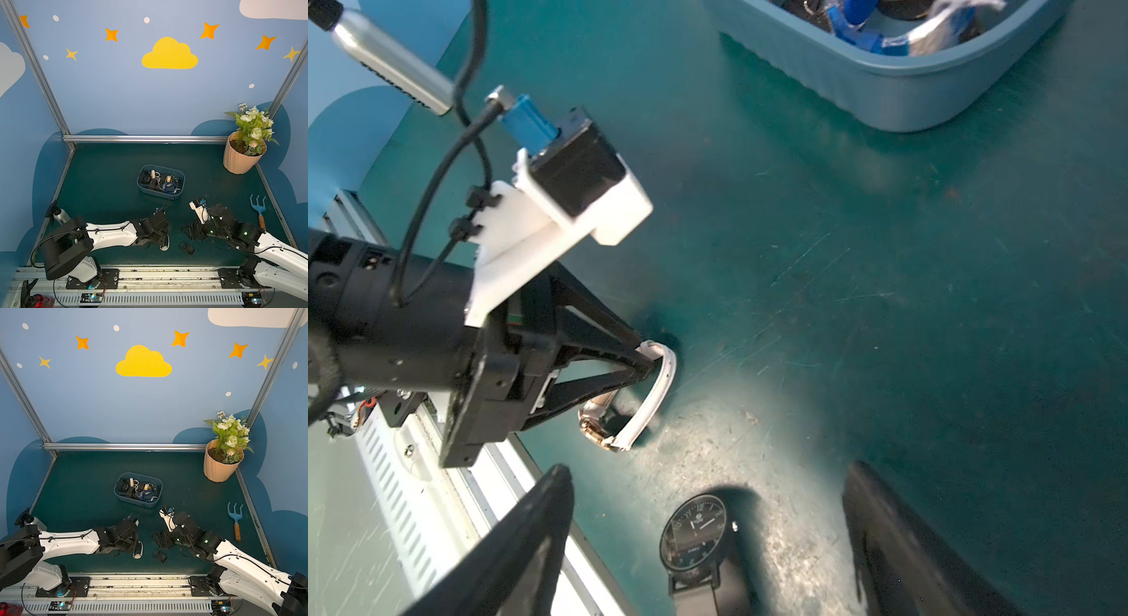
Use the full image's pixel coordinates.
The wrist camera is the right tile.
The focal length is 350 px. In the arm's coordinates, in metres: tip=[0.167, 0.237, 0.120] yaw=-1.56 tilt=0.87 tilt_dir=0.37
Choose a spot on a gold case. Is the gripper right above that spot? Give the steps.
Gold case: pixel (596, 426)
Where the gripper would land: (784, 461)
Gap right in the picture ≈ -0.118 m
Gap up in the picture ≈ 0.016 m
Picture right, in the arm's axes = (cos(yaw), sin(yaw)) = (cos(-1.56), sin(-1.56)) = (0.011, -1.000)
Picture up, in the arm's axes = (-sin(yaw), cos(yaw)) = (1.000, 0.011)
Move = gap right × picture right + gap up × picture up = -0.118 × (0.011, -1.000) + 0.016 × (1.000, 0.011) = (0.015, 0.118) m
Goal = tip + move = (0.167, 0.237) + (0.015, 0.118) = (0.182, 0.355) m
Distance to move = √(0.015² + 0.118²) = 0.119 m
Lined up (within 0.02 m)? 0.119 ≥ 0.02, so no
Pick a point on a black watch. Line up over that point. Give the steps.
Black watch: pixel (695, 527)
Where the gripper would land: (784, 461)
Gap right in the picture ≈ -0.043 m
Gap up in the picture ≈ -0.030 m
Picture right, in the arm's axes = (cos(yaw), sin(yaw)) = (cos(-1.56), sin(-1.56)) = (0.011, -1.000)
Picture up, in the arm's axes = (-sin(yaw), cos(yaw)) = (1.000, 0.011)
Move = gap right × picture right + gap up × picture up = -0.043 × (0.011, -1.000) + (-0.030) × (1.000, 0.011) = (-0.030, 0.043) m
Goal = tip + move = (0.167, 0.237) + (-0.030, 0.043) = (0.137, 0.280) m
Distance to move = √((-0.030)² + 0.043²) = 0.052 m
Lined up before moving (within 0.02 m)? 0.052 ≥ 0.02, so no
